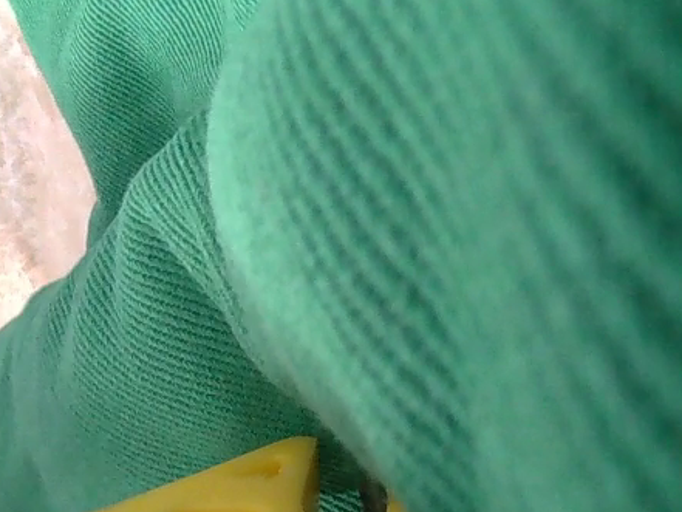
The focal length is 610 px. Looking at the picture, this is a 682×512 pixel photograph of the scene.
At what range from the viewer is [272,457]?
0.082 meters

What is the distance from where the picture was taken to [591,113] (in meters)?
0.055

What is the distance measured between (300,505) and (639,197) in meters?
0.049

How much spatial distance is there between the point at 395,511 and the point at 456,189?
0.037 meters

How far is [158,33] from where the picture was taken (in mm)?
124

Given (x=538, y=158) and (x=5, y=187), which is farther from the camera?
(x=5, y=187)

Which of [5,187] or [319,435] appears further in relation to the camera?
[5,187]

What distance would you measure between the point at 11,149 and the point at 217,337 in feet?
0.883

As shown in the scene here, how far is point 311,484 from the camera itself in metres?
0.080

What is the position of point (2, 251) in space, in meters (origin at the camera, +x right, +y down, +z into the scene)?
(-0.205, -0.003, 0.367)

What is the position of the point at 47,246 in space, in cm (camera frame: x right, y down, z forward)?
(-14.3, -0.5, 29.7)

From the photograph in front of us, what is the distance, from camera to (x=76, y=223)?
259 mm

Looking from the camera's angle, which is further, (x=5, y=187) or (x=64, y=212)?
(x=5, y=187)

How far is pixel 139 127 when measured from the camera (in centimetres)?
13.9

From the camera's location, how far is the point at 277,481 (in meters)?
0.075

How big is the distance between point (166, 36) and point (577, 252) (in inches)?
3.91

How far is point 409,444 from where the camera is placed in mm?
69

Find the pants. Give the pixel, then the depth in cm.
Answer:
(500, 136), 6.0 cm
